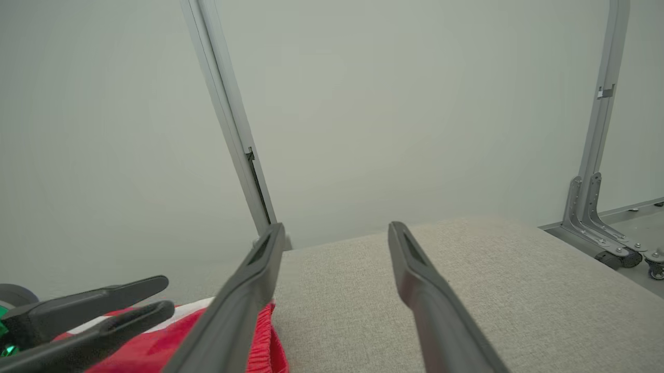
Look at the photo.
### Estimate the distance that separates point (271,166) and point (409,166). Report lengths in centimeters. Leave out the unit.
37.3

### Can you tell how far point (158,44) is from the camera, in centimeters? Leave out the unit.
55.2

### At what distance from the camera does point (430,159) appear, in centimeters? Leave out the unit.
70.0

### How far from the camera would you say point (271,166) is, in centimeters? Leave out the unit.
67.3

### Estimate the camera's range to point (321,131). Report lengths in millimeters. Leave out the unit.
650

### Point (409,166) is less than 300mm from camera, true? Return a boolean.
False

